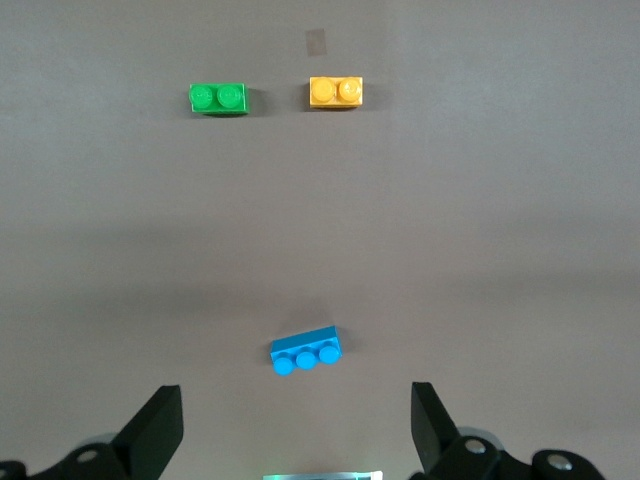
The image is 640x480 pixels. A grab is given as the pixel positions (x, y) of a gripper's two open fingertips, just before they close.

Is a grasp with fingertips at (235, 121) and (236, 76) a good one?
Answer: Yes

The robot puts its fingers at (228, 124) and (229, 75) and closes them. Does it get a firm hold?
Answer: Yes

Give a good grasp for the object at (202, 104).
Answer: [[220, 77], [224, 122]]

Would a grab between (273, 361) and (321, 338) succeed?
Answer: No

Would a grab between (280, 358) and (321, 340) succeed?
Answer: No

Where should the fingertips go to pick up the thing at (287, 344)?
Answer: [[304, 323], [316, 370]]

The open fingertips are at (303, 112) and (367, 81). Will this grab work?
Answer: Yes

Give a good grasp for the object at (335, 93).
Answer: [[335, 72], [335, 116]]

